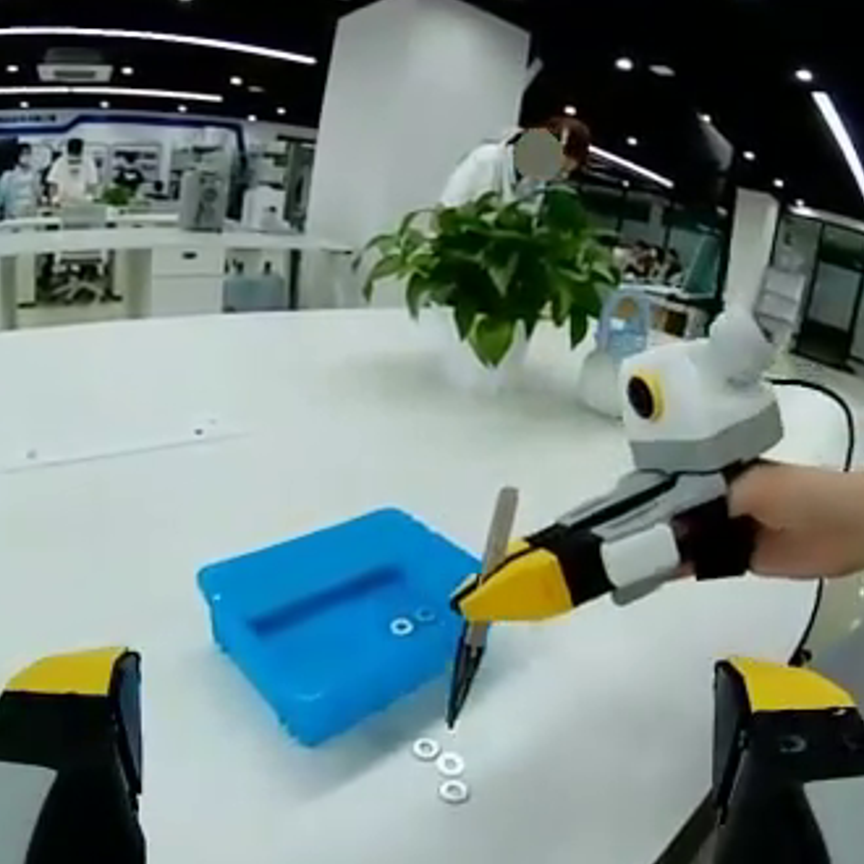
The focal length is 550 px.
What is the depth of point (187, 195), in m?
2.915
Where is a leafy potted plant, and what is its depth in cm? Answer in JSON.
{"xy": [511, 265], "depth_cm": 71.7}
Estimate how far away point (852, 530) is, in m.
0.207
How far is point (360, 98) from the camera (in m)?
3.042
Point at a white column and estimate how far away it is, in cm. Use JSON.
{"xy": [422, 69], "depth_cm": 274.3}
